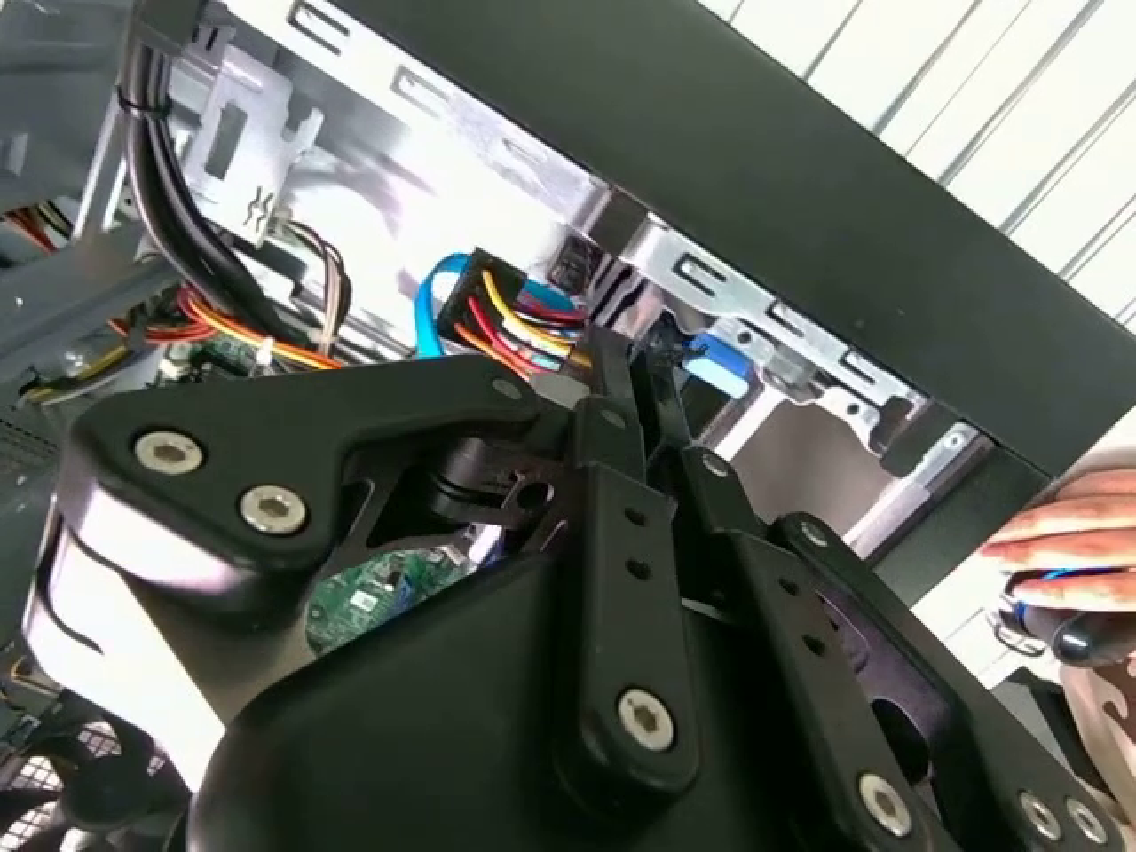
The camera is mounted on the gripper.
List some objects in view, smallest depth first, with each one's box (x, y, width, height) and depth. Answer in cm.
1. black cable bundle: [119, 39, 177, 304], 19.3 cm
2. black computer fan: [0, 696, 190, 156], 33.0 cm
3. green circuit board: [199, 335, 57, 40], 33.0 cm
4. green circuit board: [305, 550, 160, 103], 40.2 cm

